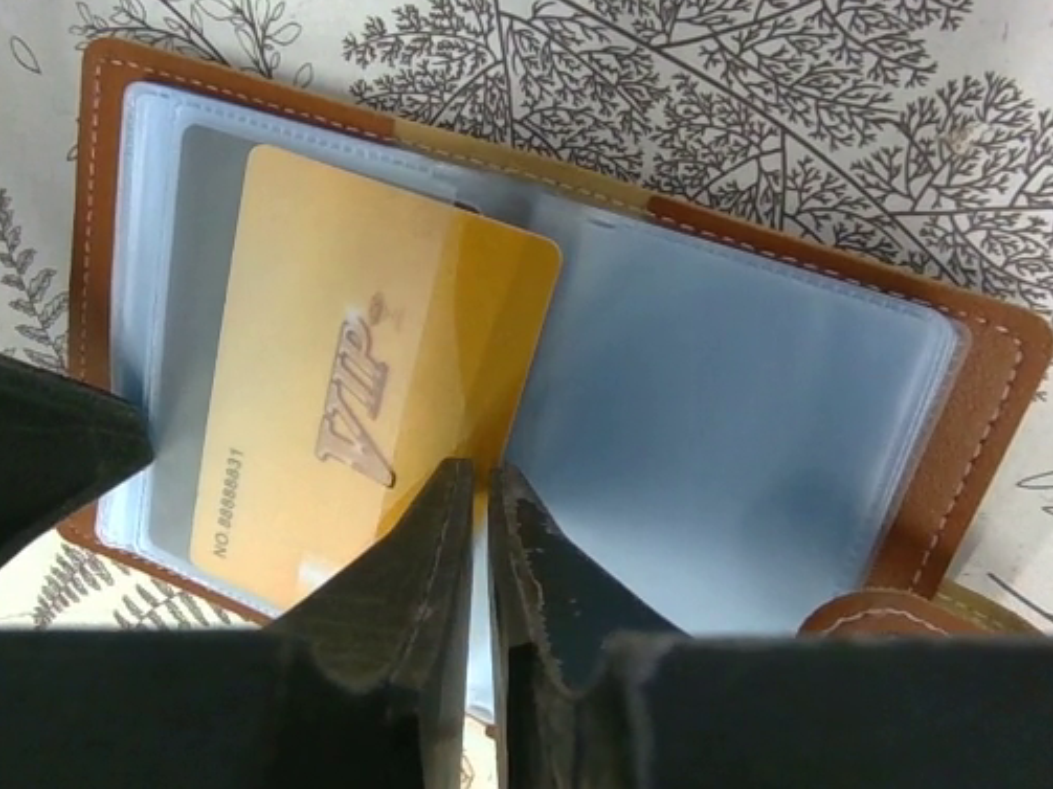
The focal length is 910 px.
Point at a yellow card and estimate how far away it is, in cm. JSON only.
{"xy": [386, 308], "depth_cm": 15.1}
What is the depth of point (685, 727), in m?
0.034
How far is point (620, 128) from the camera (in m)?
0.141
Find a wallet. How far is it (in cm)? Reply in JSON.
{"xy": [773, 398], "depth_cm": 13.9}
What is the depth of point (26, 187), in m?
0.176
